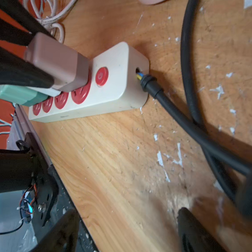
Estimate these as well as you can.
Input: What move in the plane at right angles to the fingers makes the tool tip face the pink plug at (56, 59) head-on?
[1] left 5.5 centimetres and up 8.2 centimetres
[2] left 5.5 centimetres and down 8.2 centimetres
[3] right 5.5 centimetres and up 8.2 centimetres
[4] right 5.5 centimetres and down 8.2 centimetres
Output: [1] left 5.5 centimetres and up 8.2 centimetres
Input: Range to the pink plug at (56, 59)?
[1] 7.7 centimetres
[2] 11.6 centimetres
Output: [2] 11.6 centimetres
